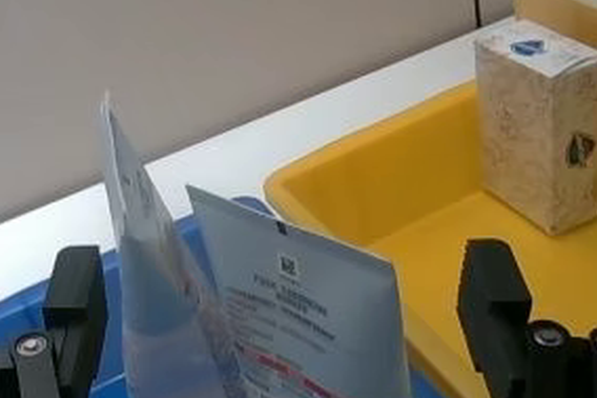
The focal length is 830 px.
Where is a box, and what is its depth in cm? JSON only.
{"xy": [539, 78], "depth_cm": 40.4}
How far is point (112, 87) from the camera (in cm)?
56.7
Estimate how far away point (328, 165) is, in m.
0.434
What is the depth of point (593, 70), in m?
0.405
